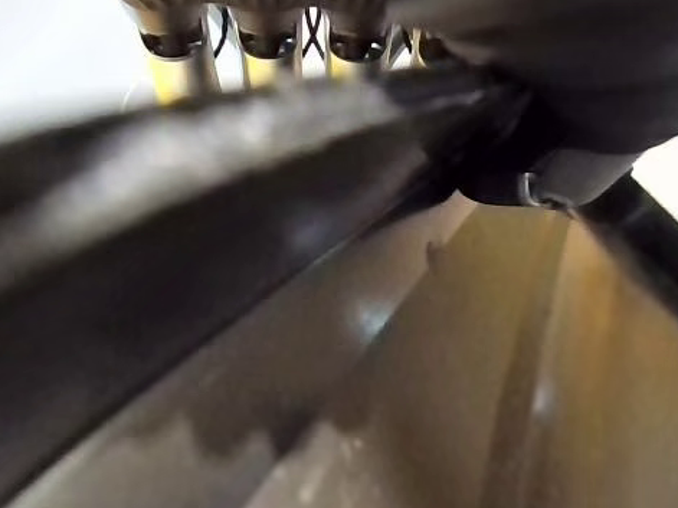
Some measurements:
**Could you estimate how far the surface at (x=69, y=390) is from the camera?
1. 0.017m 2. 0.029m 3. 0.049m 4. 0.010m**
2. 0.029m

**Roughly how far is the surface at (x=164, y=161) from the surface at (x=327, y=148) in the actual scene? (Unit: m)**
0.017m

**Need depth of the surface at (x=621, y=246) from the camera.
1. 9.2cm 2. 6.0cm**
1. 9.2cm

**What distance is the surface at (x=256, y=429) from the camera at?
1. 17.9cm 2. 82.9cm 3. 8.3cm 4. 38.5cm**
3. 8.3cm

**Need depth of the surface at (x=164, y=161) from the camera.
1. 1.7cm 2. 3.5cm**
2. 3.5cm

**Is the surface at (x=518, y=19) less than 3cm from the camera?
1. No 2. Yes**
1. No

